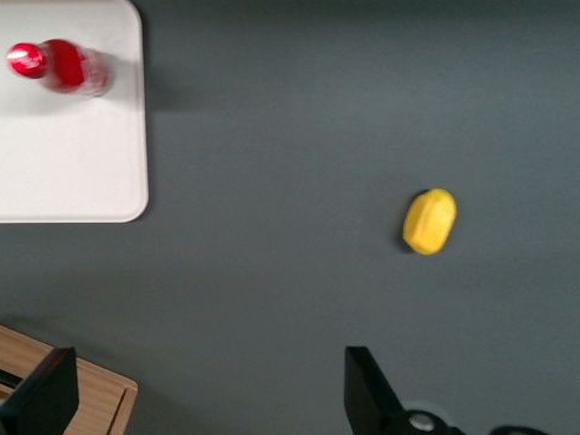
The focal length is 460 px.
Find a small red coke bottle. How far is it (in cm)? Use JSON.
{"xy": [67, 68], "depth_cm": 39.8}
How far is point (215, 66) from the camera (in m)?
0.54
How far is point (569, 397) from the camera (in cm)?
64.1
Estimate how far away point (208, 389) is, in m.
0.62
